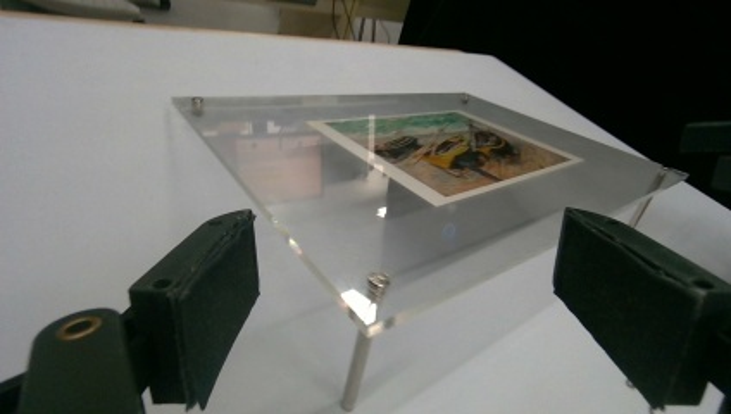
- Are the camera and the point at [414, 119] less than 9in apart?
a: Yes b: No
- b
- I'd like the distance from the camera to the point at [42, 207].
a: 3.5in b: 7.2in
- b
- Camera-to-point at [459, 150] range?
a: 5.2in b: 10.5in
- b
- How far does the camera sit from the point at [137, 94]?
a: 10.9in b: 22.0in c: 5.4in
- a
